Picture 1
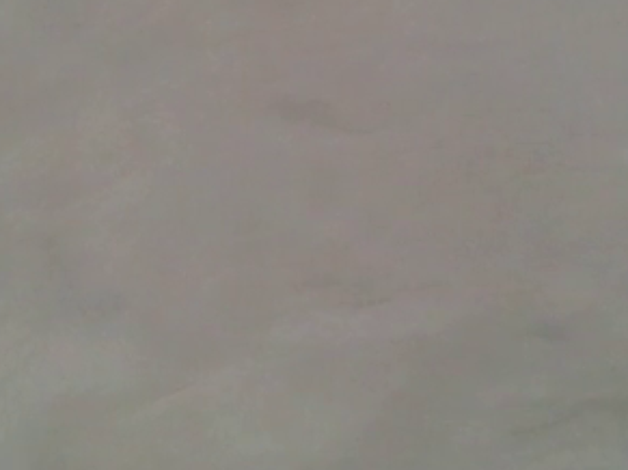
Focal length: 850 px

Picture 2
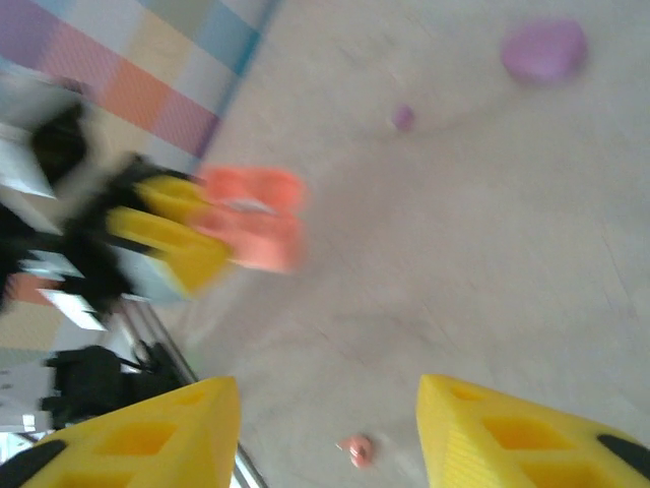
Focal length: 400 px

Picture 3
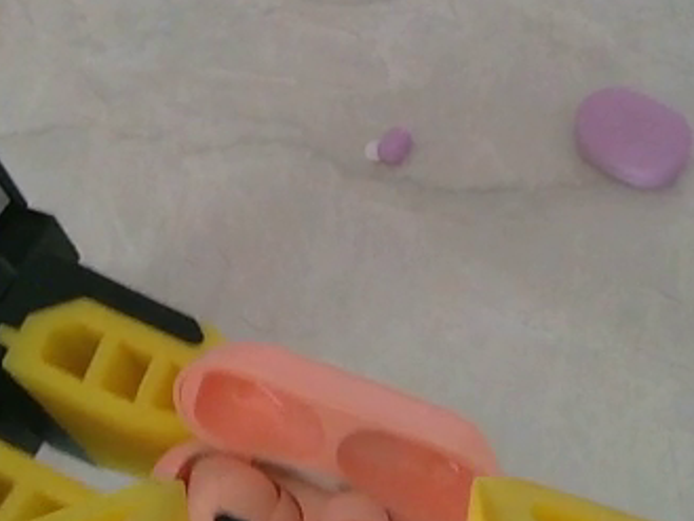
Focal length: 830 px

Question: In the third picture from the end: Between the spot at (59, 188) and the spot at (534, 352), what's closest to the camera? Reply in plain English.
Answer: Pretty sure it's the spot at (534, 352).

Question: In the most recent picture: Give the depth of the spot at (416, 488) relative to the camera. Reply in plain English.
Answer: The camera is 14.8 cm from the spot at (416, 488).

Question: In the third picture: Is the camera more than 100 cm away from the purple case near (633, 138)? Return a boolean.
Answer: false

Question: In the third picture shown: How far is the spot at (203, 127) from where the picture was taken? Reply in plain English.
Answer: Around 52.0 cm.

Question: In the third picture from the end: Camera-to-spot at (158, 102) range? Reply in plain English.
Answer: It's roughly 33.3 cm from the lens.

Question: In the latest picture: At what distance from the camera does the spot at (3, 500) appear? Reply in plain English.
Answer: It's about 15.1 cm away.

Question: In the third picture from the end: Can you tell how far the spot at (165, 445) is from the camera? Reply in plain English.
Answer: Approximately 27.4 cm.

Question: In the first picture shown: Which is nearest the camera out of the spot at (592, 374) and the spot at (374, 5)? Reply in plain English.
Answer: It looks like the spot at (592, 374) is nearer.

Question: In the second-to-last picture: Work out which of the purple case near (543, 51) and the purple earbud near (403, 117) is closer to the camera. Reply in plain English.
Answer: That's the purple case.

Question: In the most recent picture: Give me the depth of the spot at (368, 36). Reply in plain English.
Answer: I'd say 51.3 cm.

